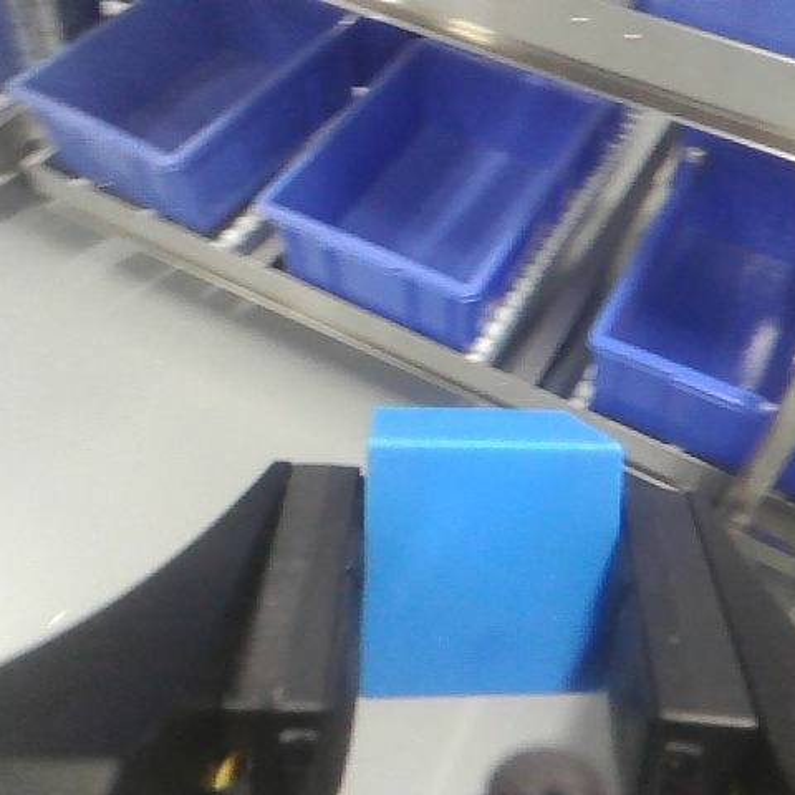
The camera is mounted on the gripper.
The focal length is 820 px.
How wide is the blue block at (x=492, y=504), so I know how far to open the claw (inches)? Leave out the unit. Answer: 1.2
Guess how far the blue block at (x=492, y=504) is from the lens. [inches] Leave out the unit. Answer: 4.1
